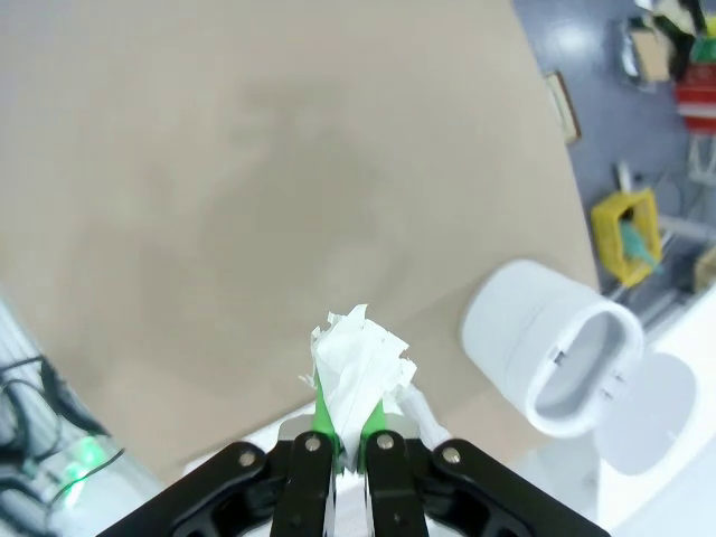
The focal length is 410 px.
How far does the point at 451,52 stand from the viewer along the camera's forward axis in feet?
1.098

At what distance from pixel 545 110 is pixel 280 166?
0.278m

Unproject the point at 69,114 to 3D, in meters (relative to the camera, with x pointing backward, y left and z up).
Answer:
(-0.277, 0.257, 0.146)

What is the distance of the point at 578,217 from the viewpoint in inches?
16.62

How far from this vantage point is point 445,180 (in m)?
0.373

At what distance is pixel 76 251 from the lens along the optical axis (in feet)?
1.036

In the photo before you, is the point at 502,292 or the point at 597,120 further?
the point at 597,120

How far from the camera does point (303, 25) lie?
11.88 inches

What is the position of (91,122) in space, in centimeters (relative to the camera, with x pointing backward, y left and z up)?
(-28.5, 23.5, 13.7)

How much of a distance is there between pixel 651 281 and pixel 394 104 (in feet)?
6.553

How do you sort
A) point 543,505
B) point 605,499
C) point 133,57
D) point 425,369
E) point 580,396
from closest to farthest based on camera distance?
point 543,505
point 133,57
point 580,396
point 425,369
point 605,499

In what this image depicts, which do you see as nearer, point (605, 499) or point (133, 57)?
point (133, 57)

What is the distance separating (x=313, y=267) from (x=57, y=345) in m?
0.283

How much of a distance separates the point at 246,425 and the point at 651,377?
0.414 m

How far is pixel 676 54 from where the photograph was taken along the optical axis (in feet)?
4.367

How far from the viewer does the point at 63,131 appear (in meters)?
0.280

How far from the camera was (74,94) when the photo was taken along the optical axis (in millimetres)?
273
